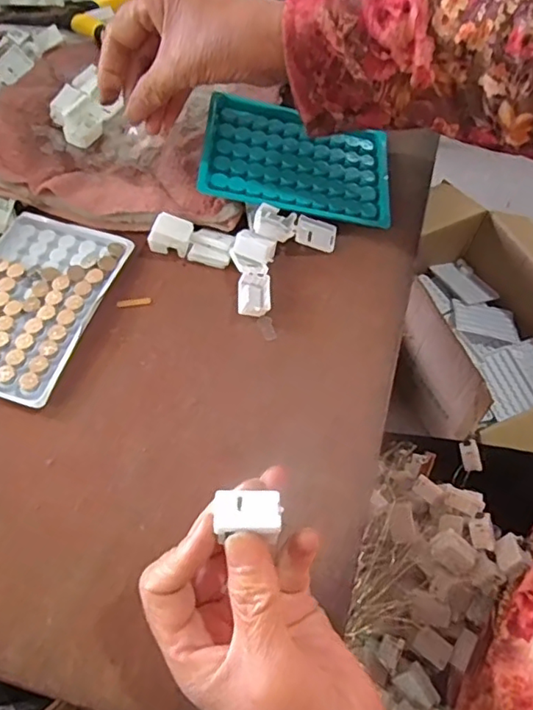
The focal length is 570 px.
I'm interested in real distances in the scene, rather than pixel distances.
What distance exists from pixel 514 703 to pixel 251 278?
0.267 m

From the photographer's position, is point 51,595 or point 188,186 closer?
point 51,595

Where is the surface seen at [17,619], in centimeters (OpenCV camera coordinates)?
(-12.5, 13.3, 28.7)

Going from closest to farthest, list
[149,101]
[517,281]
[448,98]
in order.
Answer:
[448,98], [149,101], [517,281]

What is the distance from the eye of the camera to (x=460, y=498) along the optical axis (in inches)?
15.63

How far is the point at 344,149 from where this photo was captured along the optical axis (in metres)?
0.417

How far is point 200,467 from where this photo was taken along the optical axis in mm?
319

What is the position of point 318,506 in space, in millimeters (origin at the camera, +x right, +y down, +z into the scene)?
(28, 81, 305)

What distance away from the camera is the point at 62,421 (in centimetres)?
33.7

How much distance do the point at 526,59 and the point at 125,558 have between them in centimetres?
33.3

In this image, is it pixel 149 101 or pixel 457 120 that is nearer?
pixel 457 120

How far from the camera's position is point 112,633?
282mm

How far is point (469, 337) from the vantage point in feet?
3.583

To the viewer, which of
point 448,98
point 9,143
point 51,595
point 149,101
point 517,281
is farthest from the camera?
point 517,281

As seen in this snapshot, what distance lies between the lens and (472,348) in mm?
1086

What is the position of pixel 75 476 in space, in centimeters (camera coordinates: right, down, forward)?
(-10.7, 6.8, 32.1)

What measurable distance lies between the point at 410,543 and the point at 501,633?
0.300ft

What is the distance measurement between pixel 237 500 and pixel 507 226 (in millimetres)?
1010

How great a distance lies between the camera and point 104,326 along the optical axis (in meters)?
0.365

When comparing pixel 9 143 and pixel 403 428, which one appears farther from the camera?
pixel 403 428

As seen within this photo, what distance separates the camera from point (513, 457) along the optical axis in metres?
0.517

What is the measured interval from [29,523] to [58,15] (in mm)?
433

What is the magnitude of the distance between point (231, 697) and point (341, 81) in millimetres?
321
